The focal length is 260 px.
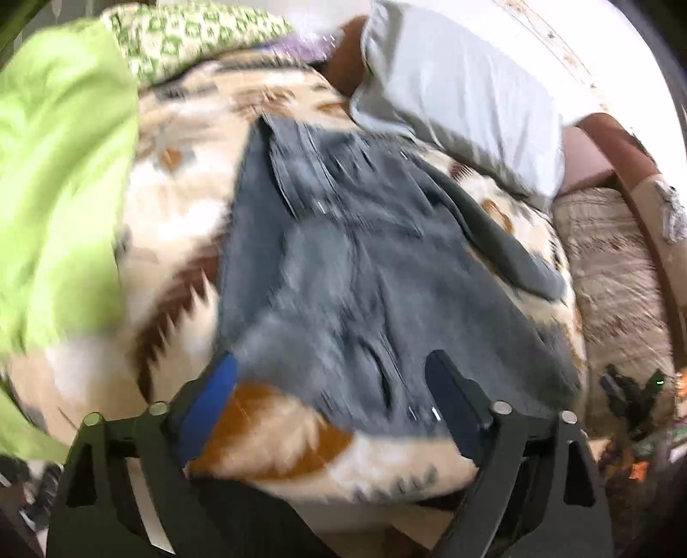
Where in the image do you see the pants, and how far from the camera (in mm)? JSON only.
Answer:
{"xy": [344, 275], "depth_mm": 235}

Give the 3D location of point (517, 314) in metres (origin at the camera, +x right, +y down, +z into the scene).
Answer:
(0.248, 0.045, 0.285)

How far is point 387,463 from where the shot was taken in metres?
0.192

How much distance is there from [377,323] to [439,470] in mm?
176

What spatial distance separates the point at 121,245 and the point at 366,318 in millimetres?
235

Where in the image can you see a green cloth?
[56, 163]

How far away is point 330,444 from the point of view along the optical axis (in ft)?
0.607

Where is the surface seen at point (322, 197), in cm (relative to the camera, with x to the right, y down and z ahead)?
(-0.9, -8.9, 27.1)

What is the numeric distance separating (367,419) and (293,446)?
0.205ft

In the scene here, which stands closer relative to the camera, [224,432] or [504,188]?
[224,432]

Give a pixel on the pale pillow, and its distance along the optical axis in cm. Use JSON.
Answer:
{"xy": [464, 86], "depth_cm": 38.7}

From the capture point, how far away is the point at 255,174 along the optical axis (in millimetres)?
270

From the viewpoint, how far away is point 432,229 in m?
0.323

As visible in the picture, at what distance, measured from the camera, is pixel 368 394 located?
0.194 metres

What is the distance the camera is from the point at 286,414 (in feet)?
0.598

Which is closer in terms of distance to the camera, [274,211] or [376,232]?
[274,211]

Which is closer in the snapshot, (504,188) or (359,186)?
(359,186)

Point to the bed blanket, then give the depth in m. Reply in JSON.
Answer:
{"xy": [180, 223], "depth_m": 0.219}

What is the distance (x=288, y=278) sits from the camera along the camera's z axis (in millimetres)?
219

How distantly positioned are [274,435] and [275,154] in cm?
28.7

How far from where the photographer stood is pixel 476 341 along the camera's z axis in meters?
0.269
